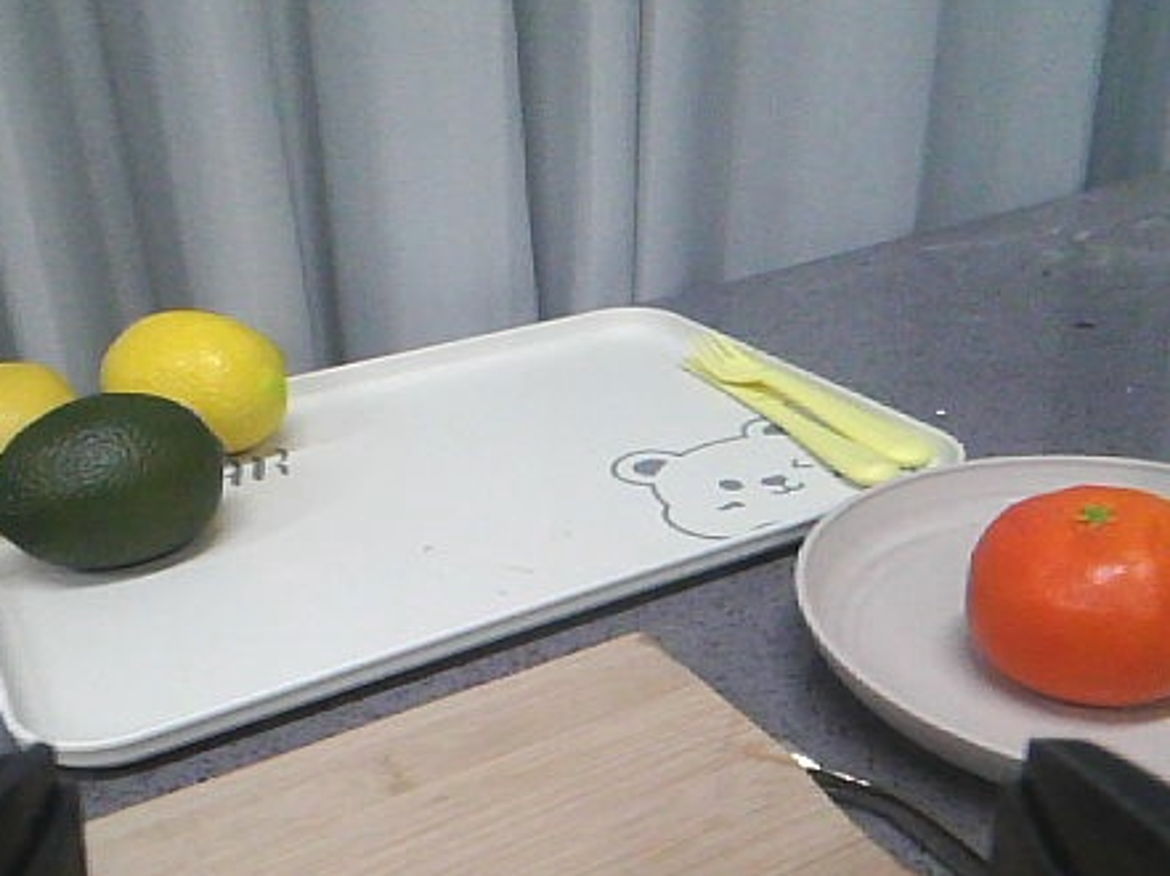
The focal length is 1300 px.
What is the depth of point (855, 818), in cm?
35.6
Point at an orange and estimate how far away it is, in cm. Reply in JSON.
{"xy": [1097, 582], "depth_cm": 37.5}
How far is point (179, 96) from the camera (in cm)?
59.6
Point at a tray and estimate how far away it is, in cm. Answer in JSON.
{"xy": [455, 497], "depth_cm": 52.7}
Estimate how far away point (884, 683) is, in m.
0.40
